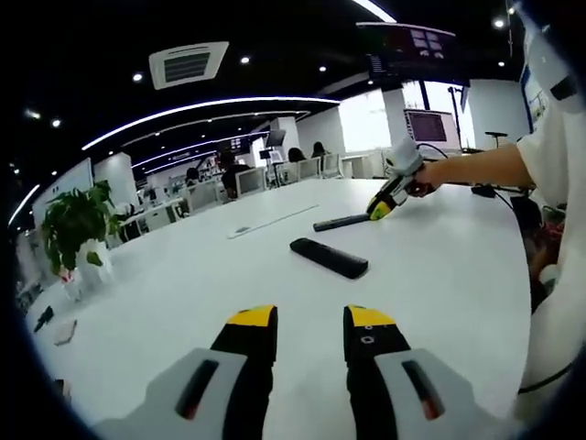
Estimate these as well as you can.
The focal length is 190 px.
In this image, the spot at (195, 203) is behind the remote at (329, 258) by roughly 193.0 cm.
Looking at the spot at (217, 116) and the spot at (247, 353), the one further back is the spot at (217, 116).
Between the spot at (395, 367) and the spot at (264, 203), the nearer to the camera turns out to be the spot at (395, 367).
In camera coordinates, the spot at (217, 82) has a depth of 259.2 cm.
In this image, the depth of the spot at (179, 329) is roughly 17.6 cm.
